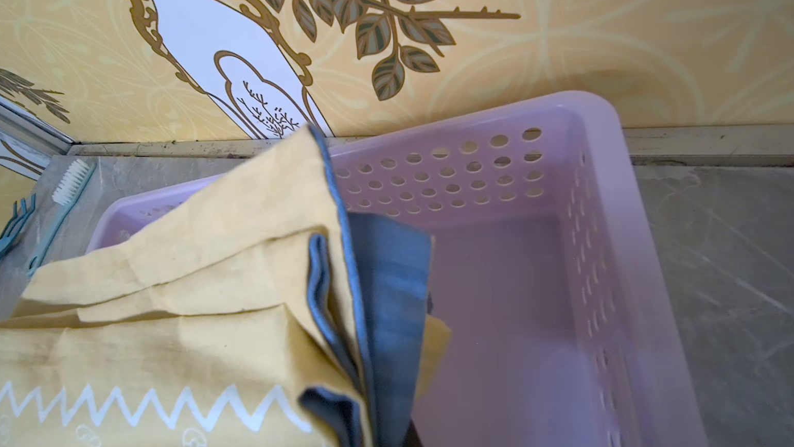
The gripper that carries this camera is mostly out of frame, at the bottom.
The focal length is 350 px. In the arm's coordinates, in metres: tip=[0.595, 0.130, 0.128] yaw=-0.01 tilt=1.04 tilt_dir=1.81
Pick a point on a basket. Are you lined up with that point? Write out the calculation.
Basket: pixel (556, 414)
Going straight down, the gripper lands at: (367, 432)
Error right in the picture: about 0.056 m
Error up in the picture: about 0.011 m
Picture right, in the arm's axes = (cos(yaw), sin(yaw)) = (cos(-0.01), sin(-0.01)) = (1.000, -0.010)
Picture up, in the arm's axes = (-sin(yaw), cos(yaw)) = (0.010, 1.000)
Move = error right * picture right + error up * picture up = 0.056 * (1.000, -0.010) + 0.011 * (0.010, 1.000) = (0.056, 0.010) m
Goal = tip + move = (0.595, 0.130) + (0.056, 0.010) = (0.651, 0.140) m
Distance to move = sqrt(0.056^2 + 0.010^2) = 0.057 m
Lined up (within 0.02 m)? 0.057 >= 0.02, so no
